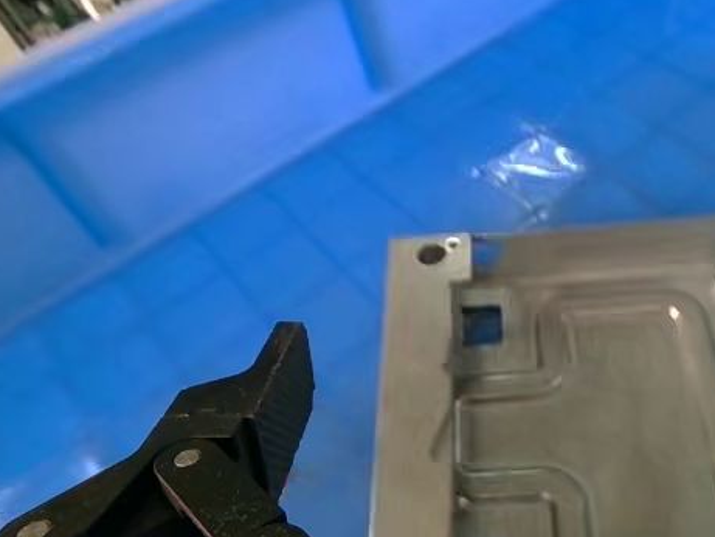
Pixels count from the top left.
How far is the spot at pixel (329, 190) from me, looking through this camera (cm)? 34.4 cm
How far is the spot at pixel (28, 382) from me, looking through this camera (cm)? 31.1 cm
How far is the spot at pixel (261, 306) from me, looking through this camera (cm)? 30.4 cm
